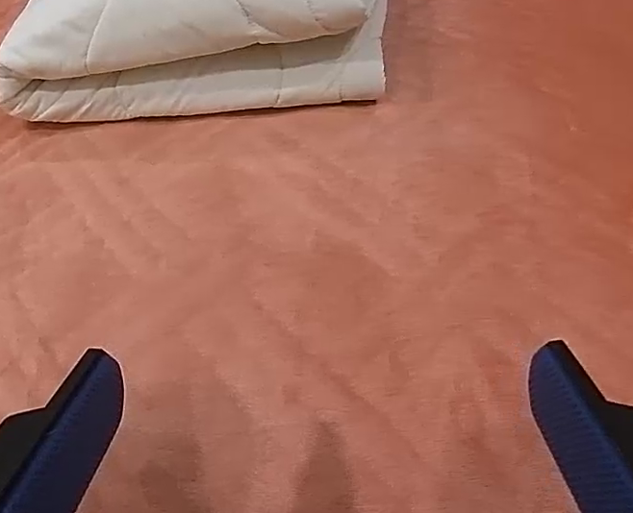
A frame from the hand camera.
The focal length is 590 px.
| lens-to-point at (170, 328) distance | 26.3 centimetres |
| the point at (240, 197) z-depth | 31.5 centimetres |
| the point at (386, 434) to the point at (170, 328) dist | 10.7 centimetres |
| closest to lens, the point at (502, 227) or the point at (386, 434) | the point at (386, 434) |
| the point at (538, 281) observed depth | 26.4 centimetres |
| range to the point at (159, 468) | 22.2 centimetres |
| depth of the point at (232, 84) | 34.9 centimetres |
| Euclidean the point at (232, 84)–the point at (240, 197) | 8.2 centimetres |
